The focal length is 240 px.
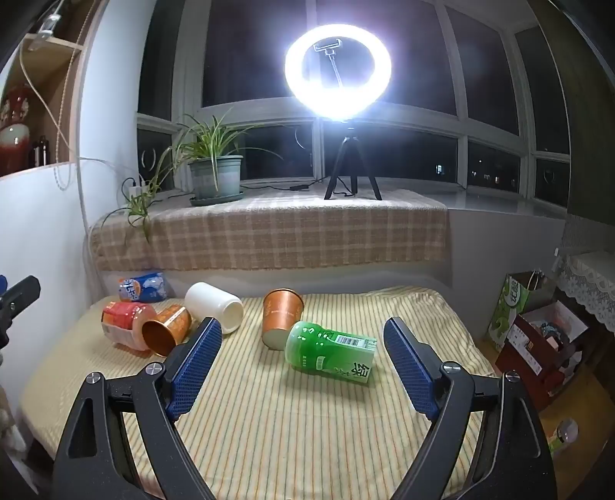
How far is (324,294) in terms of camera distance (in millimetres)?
502

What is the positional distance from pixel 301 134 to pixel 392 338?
1.200 metres

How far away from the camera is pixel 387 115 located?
1039 mm

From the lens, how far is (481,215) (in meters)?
0.460

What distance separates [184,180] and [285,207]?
0.924m

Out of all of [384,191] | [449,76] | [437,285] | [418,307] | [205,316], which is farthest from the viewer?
[449,76]

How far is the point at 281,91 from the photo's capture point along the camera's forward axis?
1004 millimetres

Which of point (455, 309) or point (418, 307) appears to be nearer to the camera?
point (418, 307)

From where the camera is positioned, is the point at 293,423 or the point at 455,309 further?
the point at 455,309

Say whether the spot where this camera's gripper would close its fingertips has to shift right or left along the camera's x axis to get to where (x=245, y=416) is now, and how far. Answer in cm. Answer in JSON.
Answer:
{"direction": "left", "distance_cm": 7.2}

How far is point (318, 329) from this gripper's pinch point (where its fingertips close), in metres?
0.191

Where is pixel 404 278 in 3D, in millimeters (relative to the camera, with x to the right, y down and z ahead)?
(239, 55, 522)

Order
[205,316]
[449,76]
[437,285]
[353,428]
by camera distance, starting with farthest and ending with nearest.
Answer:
1. [449,76]
2. [437,285]
3. [205,316]
4. [353,428]

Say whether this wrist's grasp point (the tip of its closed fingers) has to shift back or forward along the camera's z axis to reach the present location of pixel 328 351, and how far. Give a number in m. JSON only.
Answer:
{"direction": "forward", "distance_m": 0.150}

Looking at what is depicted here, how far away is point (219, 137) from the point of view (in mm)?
517

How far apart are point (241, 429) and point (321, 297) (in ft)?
1.059

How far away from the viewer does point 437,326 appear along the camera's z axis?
36.6 centimetres

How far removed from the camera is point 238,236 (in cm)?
47.6

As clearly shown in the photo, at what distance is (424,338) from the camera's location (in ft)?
1.124

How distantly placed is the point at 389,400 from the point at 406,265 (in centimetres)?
33.6

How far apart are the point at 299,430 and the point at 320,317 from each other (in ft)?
0.760

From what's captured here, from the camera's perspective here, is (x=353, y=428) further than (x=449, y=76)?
No

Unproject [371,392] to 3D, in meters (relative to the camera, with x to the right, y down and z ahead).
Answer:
(0.089, 0.179, 0.262)

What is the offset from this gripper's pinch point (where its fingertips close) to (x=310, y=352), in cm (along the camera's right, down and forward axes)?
(0.8, 8.7, 15.5)

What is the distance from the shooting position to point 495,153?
1.085 metres

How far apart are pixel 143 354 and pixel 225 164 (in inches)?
18.04

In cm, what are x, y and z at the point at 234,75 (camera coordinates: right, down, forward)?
(-36.7, -96.2, 95.9)
